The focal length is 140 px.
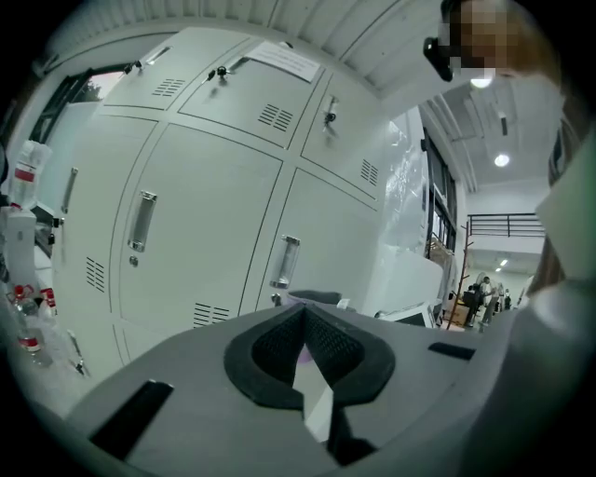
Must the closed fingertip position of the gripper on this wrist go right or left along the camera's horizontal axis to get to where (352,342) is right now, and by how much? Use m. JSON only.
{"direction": "right", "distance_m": 0.019}

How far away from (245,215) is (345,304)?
0.23m

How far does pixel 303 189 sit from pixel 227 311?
290 millimetres

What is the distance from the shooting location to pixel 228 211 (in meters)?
0.23

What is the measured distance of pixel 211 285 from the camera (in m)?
0.23

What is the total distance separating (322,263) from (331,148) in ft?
0.93

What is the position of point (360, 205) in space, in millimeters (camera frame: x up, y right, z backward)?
(86, 162, -352)

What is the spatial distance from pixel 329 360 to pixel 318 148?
37.0 cm

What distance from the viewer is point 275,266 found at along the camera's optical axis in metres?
0.27

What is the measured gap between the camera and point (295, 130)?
276 millimetres

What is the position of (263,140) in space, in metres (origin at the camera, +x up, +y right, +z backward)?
(0.200, -0.076, -0.250)

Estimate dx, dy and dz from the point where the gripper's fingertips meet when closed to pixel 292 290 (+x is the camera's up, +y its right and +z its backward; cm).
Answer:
(-5.8, -2.3, -17.6)

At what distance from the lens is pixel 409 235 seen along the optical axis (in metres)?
0.58

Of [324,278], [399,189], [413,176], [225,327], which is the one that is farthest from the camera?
[413,176]

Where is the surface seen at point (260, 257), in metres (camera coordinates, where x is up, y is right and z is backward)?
(-0.038, -0.075, -0.259)

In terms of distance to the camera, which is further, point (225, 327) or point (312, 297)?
point (312, 297)

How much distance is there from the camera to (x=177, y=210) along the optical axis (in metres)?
0.20

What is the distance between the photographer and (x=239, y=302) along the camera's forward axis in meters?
0.24

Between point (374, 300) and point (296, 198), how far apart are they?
1.140 ft

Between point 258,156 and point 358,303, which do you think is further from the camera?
point 358,303

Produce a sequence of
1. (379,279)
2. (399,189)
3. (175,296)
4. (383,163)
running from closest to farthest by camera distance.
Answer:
(175,296) < (379,279) < (383,163) < (399,189)

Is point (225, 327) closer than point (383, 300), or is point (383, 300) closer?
point (225, 327)

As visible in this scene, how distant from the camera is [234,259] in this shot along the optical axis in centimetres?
24.1

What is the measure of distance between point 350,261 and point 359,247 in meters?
0.05

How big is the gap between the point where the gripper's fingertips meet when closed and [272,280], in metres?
0.17

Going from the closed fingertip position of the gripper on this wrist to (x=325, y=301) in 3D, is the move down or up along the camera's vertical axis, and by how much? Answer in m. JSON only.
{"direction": "down", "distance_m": 0.053}

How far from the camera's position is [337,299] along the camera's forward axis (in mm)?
216
